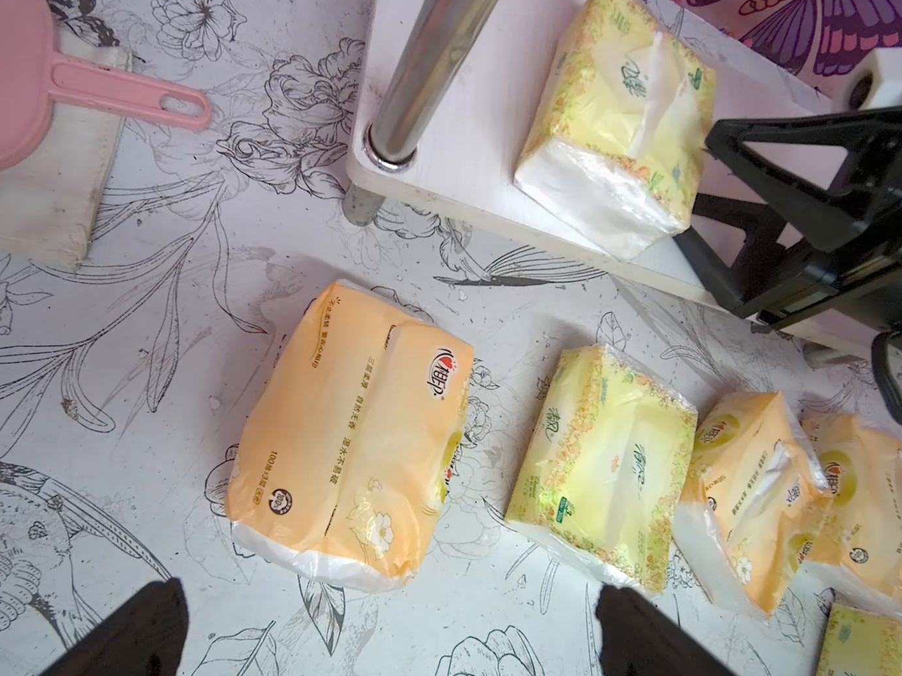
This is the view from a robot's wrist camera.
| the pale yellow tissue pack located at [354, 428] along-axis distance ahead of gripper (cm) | 11.9 |
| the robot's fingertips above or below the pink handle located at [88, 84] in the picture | below |
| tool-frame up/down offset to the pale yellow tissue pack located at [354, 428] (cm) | down: 3.9 |
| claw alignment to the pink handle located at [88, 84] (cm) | left: 17.0 / up: 10.5 |
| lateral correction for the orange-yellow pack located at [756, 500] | right |
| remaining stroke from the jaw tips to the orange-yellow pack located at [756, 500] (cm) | 17.3 |
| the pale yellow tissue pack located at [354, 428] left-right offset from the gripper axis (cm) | left: 2.0 |
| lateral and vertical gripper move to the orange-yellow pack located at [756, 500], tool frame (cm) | right: 25.7 / down: 13.6 |
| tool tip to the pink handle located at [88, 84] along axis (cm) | 22.2 |
